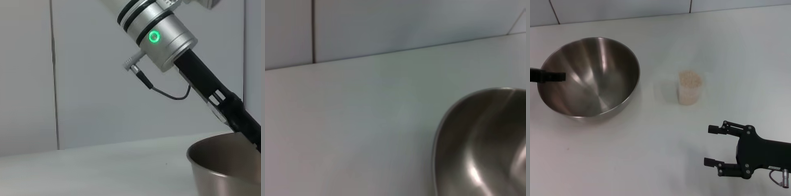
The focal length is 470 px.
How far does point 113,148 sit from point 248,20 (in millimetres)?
396

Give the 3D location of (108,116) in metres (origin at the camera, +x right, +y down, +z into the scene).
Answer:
(-0.042, 0.037, 0.928)

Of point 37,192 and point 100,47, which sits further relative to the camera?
point 100,47

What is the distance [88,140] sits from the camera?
3.016ft

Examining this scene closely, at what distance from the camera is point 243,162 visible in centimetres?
54.6

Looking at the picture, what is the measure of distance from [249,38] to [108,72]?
1.043 feet

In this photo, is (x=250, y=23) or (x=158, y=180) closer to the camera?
(x=158, y=180)

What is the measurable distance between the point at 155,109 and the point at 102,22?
208 millimetres

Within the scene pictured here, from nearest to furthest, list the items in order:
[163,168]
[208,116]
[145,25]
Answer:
1. [145,25]
2. [163,168]
3. [208,116]

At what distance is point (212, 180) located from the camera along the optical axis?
0.42 metres

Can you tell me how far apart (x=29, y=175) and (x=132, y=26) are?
0.33 metres

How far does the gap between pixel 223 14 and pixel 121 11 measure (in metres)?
0.50

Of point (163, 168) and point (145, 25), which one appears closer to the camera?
point (145, 25)

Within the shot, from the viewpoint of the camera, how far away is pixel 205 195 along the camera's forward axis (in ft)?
1.46

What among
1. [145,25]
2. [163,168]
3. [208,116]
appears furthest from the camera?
[208,116]

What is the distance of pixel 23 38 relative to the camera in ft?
2.79

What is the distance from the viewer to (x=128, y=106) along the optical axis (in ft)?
3.08

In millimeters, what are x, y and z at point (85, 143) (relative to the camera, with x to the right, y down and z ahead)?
(-87, 89, 918)

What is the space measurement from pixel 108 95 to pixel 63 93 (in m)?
0.09

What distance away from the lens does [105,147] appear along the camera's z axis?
2.994 ft

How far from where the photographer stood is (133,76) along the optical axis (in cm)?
93.6

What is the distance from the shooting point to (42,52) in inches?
34.13

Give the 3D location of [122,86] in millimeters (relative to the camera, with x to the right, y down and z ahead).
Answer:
(-16, -22, 930)
